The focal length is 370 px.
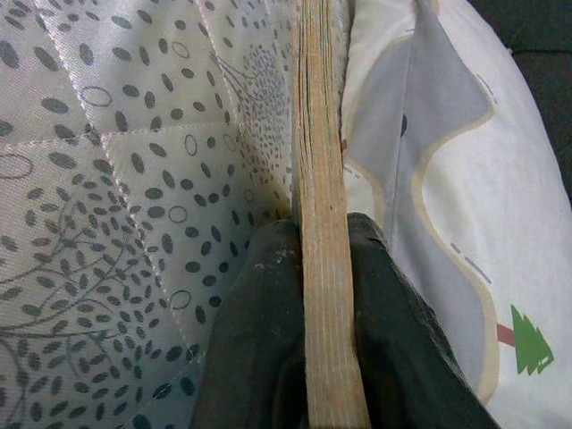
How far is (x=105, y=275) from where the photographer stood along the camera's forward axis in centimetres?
11.8

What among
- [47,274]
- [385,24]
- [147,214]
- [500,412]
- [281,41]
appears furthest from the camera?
[385,24]

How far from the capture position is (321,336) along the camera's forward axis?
61 mm

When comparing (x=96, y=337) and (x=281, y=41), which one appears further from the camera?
(x=281, y=41)

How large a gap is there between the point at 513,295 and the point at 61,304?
236 millimetres

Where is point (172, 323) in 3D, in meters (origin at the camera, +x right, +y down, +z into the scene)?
(-0.044, 0.041, 0.135)

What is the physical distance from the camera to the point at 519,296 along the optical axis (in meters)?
0.222

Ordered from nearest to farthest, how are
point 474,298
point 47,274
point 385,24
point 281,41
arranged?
point 47,274
point 474,298
point 281,41
point 385,24

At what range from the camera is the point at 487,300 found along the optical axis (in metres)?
0.224

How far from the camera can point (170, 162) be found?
0.149 m

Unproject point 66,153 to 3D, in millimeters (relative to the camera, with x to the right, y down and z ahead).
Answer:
(-71, -19, 115)

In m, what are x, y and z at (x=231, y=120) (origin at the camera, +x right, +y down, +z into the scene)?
(-0.031, -0.050, 0.192)

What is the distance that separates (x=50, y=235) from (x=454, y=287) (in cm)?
22.2

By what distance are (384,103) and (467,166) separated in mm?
108

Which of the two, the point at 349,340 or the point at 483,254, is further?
the point at 483,254

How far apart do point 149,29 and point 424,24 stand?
0.291 m

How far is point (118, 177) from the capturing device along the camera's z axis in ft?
0.421

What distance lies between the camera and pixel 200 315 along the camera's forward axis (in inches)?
5.78

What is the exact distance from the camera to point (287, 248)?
7.1cm

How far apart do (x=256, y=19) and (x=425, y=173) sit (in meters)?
0.164

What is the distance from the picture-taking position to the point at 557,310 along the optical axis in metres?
0.225

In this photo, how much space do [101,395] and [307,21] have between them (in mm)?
124

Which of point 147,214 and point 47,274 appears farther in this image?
point 147,214
